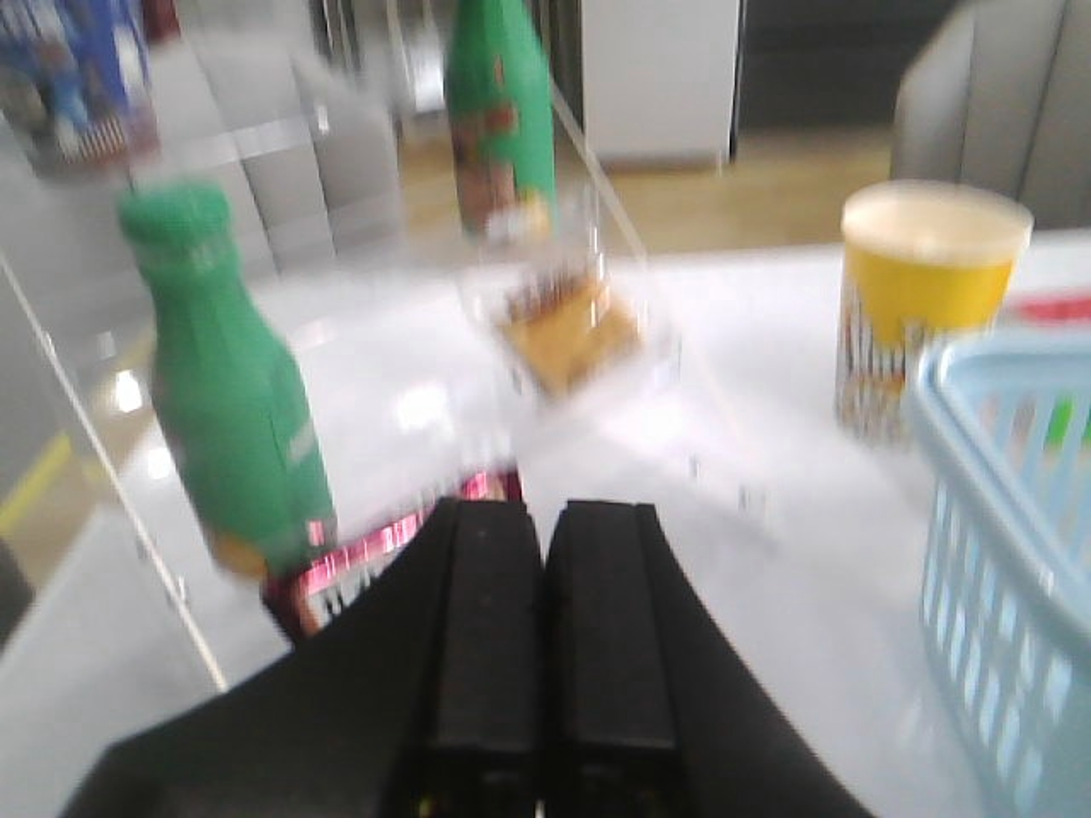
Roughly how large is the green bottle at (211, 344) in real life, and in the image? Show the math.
Actual span ≈ 19.3 cm
Endpoints: (159, 187), (288, 572)
Span in the image = √((288 - 159)² + (572 - 187)²) = 406 px
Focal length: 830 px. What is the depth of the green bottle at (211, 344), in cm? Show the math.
Depth = focal length · actual span / span in the image = 830 · 19.3 / 406 = 39.5 cm
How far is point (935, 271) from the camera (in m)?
0.547
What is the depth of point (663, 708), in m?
0.075
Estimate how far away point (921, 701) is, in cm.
46.6
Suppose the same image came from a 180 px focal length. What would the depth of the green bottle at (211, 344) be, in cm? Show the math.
Depth = focal length · actual span / span in the image = 180 · 19.3 / 406 = 8.6 cm
